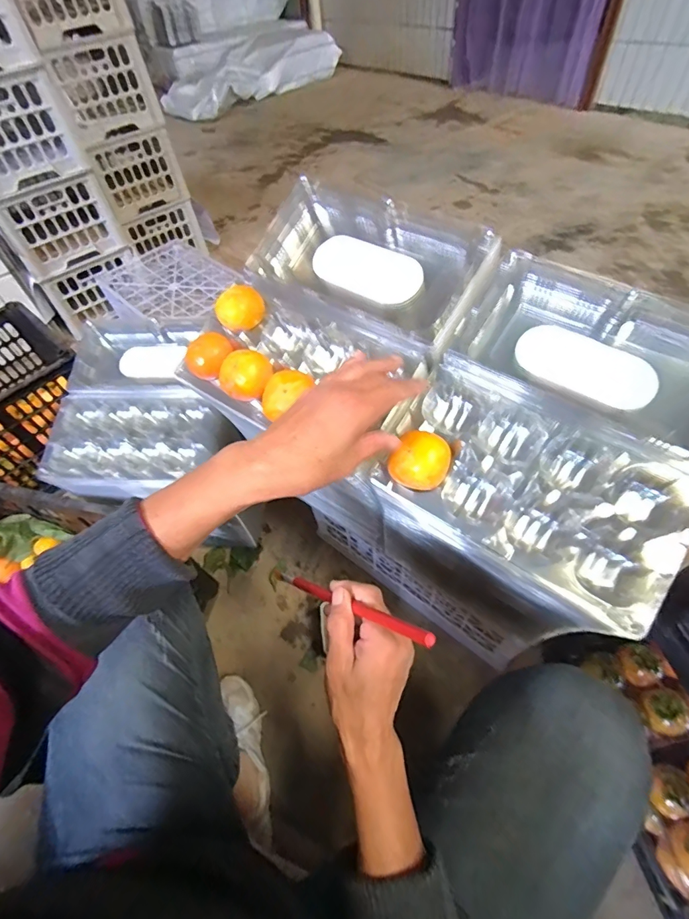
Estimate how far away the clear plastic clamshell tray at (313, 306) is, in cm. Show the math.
Edges: (384, 203), (243, 433)
Real span ≈ 29.4 cm
Span in pixels = √((384 − 243)² + (433 − 203)²) = 270 px
Focal length ≈ 410 px
Depth = focal length × real span / span in pixels = 410 × 29.4 / 270 = 44.6 cm
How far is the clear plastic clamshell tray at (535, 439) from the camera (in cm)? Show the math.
Edges: (564, 267), (566, 624)
Real span ≈ 34.4 cm
Span in pixels = √((566 − 564)² + (624 − 267)²) = 357 px
Depth = focal length × real span / span in pixels = 410 × 34.4 / 357 = 39.5 cm
